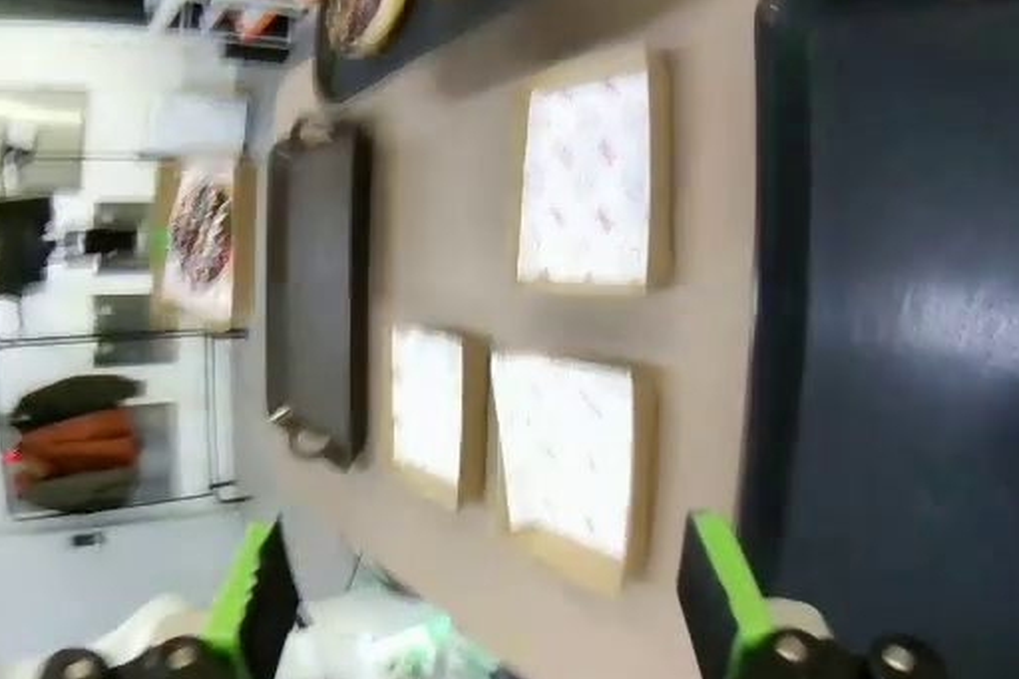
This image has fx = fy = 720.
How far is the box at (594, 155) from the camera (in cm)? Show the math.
True size ≈ 16.0 cm
Opposite edges: (594, 54), (594, 293)
Size in the image = 293 − 54 = 239 px
Depth = focal length × true size ÷ size in the image = 720 × 16.0 ÷ 239 = 48.2 cm
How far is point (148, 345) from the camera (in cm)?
385.3
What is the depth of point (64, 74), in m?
3.459
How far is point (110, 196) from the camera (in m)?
3.686
